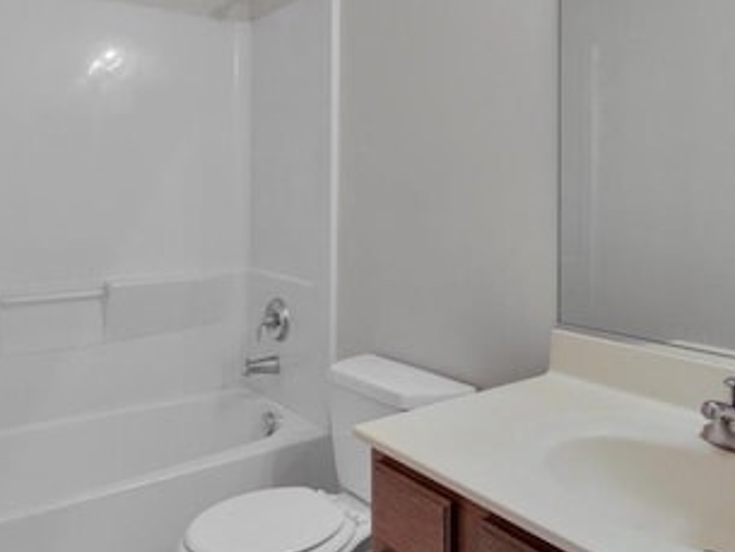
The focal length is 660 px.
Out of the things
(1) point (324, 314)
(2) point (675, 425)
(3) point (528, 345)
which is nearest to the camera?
(2) point (675, 425)

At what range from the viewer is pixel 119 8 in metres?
2.42

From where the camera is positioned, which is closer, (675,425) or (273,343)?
(675,425)

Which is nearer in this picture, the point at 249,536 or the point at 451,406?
the point at 451,406

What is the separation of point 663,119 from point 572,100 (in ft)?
0.67

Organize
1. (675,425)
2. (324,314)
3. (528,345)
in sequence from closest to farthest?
(675,425), (528,345), (324,314)

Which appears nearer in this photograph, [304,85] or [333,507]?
[333,507]

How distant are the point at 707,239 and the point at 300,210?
1.49 m

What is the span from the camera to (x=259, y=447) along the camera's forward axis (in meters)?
2.20

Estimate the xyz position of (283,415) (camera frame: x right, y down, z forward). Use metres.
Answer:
(-0.29, 0.49, 2.46)

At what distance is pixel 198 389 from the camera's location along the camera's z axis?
2.70 m

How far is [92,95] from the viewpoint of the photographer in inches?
95.2

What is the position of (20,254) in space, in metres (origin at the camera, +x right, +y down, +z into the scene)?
(-1.18, -0.09, 2.35)

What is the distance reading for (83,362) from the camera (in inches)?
97.0

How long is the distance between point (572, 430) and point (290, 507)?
81 cm

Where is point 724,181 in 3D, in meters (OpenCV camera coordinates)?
(0.66, -0.18, 1.16)

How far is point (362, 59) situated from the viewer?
2.01 metres

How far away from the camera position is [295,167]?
2.41 m

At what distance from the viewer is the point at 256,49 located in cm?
265

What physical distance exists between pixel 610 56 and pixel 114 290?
1.92 meters

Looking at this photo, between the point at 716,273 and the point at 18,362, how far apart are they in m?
2.19

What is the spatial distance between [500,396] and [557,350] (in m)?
0.20

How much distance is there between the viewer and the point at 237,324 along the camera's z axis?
277 centimetres
